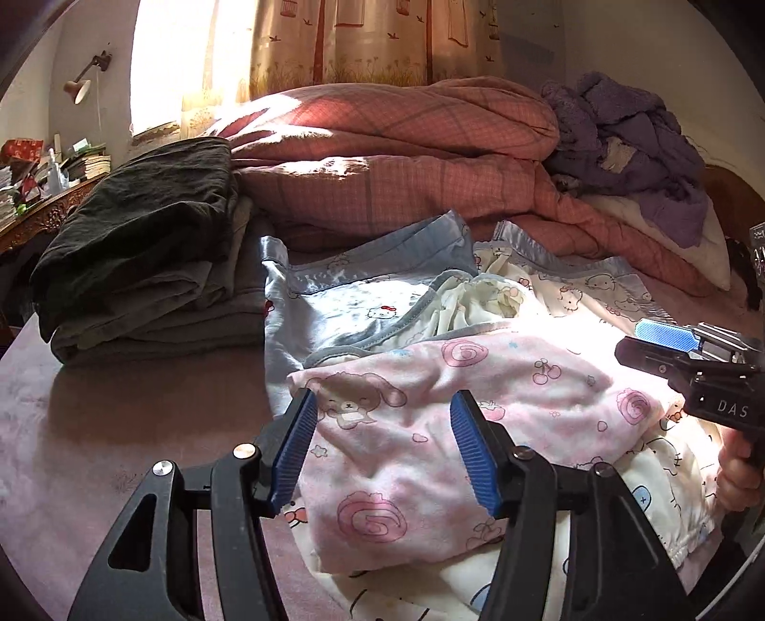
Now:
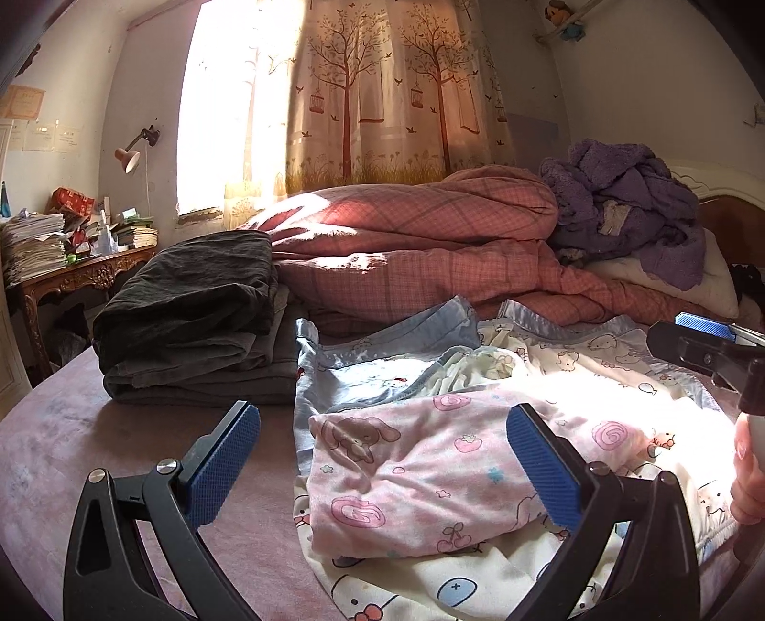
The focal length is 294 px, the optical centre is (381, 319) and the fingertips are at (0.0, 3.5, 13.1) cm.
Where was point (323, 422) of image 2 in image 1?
[306, 383]
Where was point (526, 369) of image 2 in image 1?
[535, 307]
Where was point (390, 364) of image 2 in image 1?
[373, 287]
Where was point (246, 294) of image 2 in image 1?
[197, 213]
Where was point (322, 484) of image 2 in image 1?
[317, 475]
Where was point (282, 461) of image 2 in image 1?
[256, 427]
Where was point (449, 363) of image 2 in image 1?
[443, 288]
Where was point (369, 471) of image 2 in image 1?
[373, 449]
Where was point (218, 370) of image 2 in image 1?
[169, 313]
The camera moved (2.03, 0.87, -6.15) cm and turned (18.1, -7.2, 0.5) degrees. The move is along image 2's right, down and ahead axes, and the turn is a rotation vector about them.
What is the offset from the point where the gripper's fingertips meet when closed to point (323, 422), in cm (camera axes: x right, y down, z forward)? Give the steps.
In image 1: (306, 383)
Lens distortion: small
Corrected for the turn = (306, 383) rotated by (-18.1, 7.2, -0.5) degrees = (339, 489)
Disparity in y = 489 - 422 = 67 px
Pixels from centre = 489 - 319 = 170 px
Depth = (focal length × move down - pixels from centre × move ahead) / disparity = (294 × 0.87 - 170 × (-6.15)) / 67 = (255.78 - (-1045.5)) / 67 = 1301.28 / 67 = 19.4 cm
Right of the camera ≈ -4.0 cm
Down from the camera ≈ 7.2 cm
Offset = (right, down, depth) - fingertips = (-4.0, 7.2, 19.4) - (0.0, 3.5, 13.1) = (-4.0, 3.7, 6.3) cm
Between the fingers? no
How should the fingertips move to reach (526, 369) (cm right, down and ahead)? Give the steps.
In image 1: (535, 307)
Lens distortion: noticeable, but triangulation still works here
Corrected for the turn = (535, 307) rotated by (-18.1, 7.2, -0.5) degrees = (594, 403)
Disparity in x = 594 - 526 = 68 px
Pixels from centre = 594 - 381 = 213 px
Depth = (focal length × move right - pixels from centre × move ahead) / disparity = (294 × 2.03 - 213 × (-6.15)) / 68 = (596.82 - (-1309.95)) / 68 = 1906.77 / 68 = 28.0 cm
Right of the camera ≈ 15.2 cm
Down from the camera ≈ 5.3 cm
Offset = (right, down, depth) - fingertips = (15.2, 5.3, 28.0) - (0.0, 3.5, 13.1) = (15.2, 1.8, 14.9) cm
Between the fingers? no
